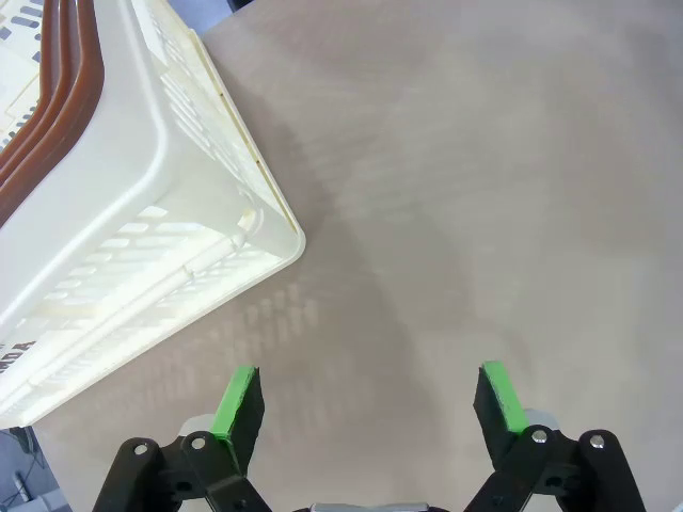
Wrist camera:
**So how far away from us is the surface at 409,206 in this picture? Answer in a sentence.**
The camera is separated from the surface at 409,206 by 0.258 m.

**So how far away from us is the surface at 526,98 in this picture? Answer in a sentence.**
The camera is separated from the surface at 526,98 by 0.253 m.

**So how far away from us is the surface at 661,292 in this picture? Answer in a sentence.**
The camera is separated from the surface at 661,292 by 0.216 m.

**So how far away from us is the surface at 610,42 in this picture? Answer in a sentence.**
The camera is separated from the surface at 610,42 by 0.244 m.

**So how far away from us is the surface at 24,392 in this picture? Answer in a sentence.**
The camera is separated from the surface at 24,392 by 0.196 m.

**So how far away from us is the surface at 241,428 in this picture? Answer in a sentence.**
The camera is separated from the surface at 241,428 by 0.111 m.

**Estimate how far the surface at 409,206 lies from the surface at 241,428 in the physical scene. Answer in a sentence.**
A straight line from the surface at 241,428 to the surface at 409,206 would be 0.189 m long.

